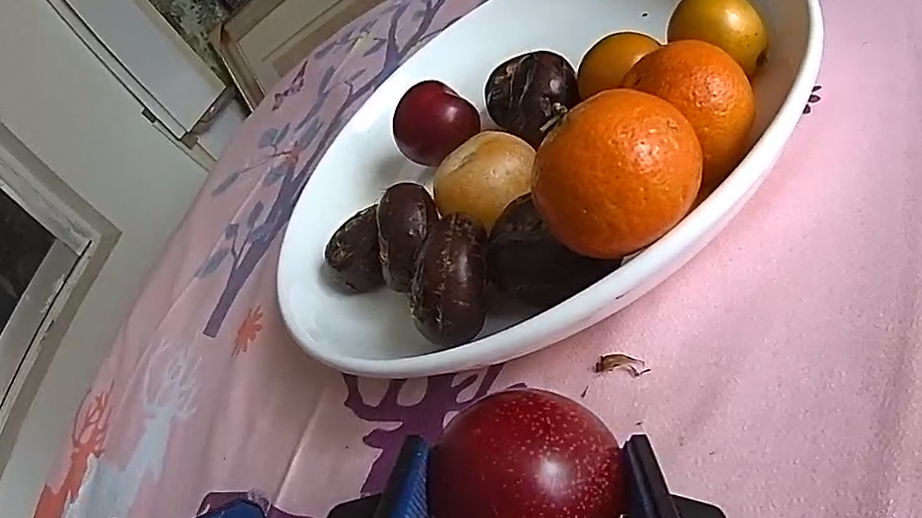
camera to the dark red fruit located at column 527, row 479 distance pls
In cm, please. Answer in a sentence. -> The dark red fruit located at column 527, row 479 sits 10.6cm from the camera.
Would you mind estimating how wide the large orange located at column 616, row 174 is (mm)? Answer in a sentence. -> The large orange located at column 616, row 174 has a width of 44mm.
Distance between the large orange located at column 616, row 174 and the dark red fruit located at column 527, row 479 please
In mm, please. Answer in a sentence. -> The real-world distance between the large orange located at column 616, row 174 and the dark red fruit located at column 527, row 479 is approximately 73mm.
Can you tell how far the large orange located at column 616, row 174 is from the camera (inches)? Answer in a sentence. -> The estimated depth of the large orange located at column 616, row 174 from the camera is 5.5in.
